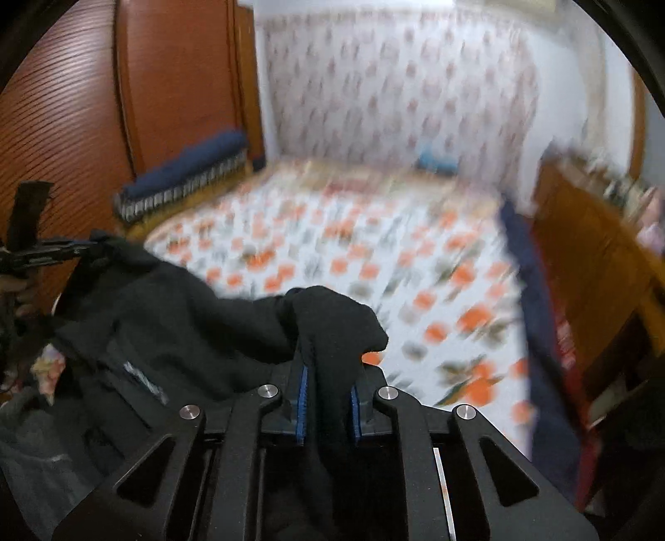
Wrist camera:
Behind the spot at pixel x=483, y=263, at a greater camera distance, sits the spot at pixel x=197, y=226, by 0.131 metres.
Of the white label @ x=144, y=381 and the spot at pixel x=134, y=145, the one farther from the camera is the spot at pixel x=134, y=145.
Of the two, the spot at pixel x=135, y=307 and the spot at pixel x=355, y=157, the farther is the spot at pixel x=355, y=157.
